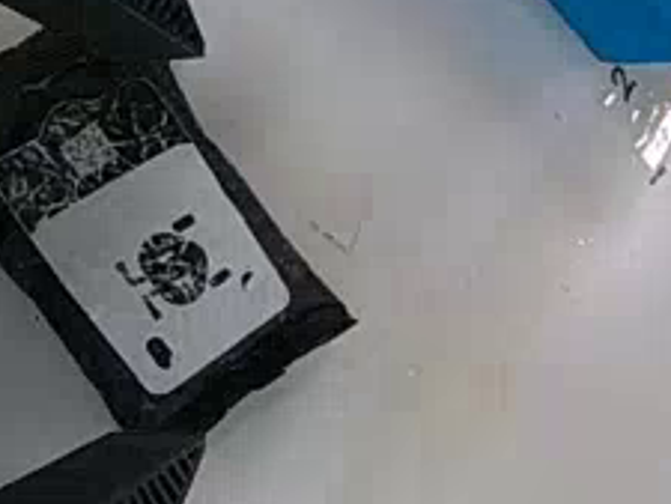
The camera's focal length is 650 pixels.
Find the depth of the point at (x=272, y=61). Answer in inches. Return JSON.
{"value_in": 10.7}
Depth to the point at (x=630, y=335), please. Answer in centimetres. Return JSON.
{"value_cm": 33.4}
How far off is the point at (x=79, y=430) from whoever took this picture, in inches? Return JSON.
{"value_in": 9.2}
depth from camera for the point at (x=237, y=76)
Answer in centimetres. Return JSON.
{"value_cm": 26.5}
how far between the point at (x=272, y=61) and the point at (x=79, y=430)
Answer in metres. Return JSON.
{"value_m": 0.155}
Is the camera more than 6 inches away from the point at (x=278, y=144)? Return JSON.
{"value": true}
